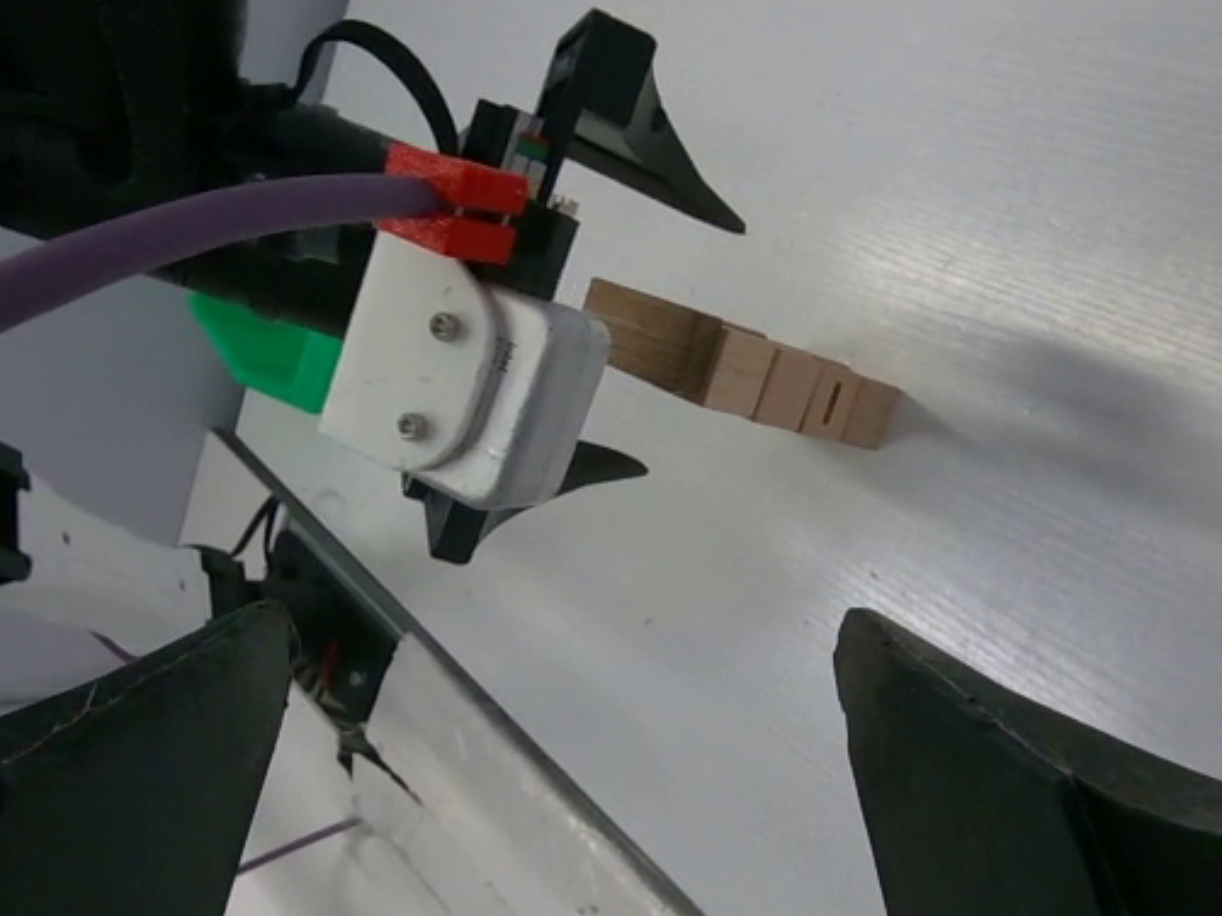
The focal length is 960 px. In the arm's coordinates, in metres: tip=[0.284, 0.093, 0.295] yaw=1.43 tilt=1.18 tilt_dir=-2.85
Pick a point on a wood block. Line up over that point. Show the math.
Wood block: pixel (795, 370)
Going straight down, the gripper lands at: (1148, 623)
Gap right in the picture ≈ -0.095 m
Gap up in the picture ≈ 0.098 m
Picture right, in the arm's axes = (cos(yaw), sin(yaw)) = (cos(1.43), sin(1.43)) = (0.140, 0.990)
Picture up, in the arm's axes = (-sin(yaw), cos(yaw)) = (-0.990, 0.140)
Move = gap right · picture right + gap up · picture up = -0.095 · (0.140, 0.990) + 0.098 · (-0.990, 0.140) = (-0.110, -0.080) m
New position = tip + move = (0.284, 0.093) + (-0.110, -0.080) = (0.174, 0.013) m
Length of the move = √((-0.110)² + (-0.080)²) = 0.136 m
Lined up already (within 0.02 m)? 0.136 ≥ 0.02, so no
